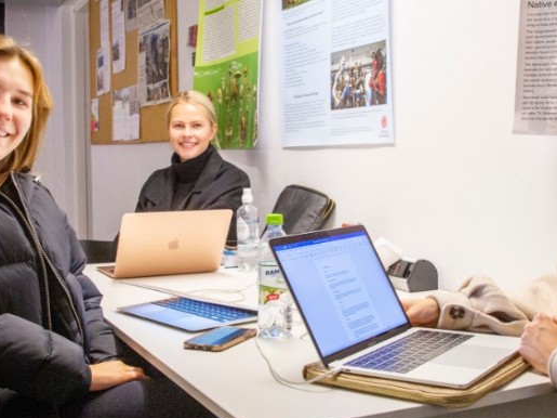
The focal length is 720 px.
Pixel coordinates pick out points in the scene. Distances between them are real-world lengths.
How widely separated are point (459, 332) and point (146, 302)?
0.91 metres

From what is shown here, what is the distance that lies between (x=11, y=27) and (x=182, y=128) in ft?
15.6

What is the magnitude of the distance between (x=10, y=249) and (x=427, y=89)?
4.04 feet

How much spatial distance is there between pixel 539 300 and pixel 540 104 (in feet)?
1.56

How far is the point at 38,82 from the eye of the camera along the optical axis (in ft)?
6.00

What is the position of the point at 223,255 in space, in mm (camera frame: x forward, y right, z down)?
(2704, -201, 170)

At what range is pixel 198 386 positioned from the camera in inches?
51.1

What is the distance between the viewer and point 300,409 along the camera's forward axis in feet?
3.77

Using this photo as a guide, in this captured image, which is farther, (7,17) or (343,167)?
(7,17)

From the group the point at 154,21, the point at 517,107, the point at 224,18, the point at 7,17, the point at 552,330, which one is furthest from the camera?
the point at 7,17

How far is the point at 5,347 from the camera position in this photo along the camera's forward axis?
4.68ft

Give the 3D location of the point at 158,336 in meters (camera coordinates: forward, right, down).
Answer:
(1.68, -0.27, 0.29)

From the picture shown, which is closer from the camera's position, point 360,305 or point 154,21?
point 360,305

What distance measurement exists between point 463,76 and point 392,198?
20.4 inches

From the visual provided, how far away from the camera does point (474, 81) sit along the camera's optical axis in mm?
1921

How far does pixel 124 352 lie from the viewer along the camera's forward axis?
2.21 meters

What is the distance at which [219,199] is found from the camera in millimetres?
2984

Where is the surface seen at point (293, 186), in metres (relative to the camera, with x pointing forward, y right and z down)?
(2.87, 0.06, -0.09)

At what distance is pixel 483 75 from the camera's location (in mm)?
1884

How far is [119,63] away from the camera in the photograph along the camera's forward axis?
5.08 meters

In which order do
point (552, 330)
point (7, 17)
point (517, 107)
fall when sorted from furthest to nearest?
1. point (7, 17)
2. point (517, 107)
3. point (552, 330)

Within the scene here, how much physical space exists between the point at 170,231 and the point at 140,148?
7.92 feet
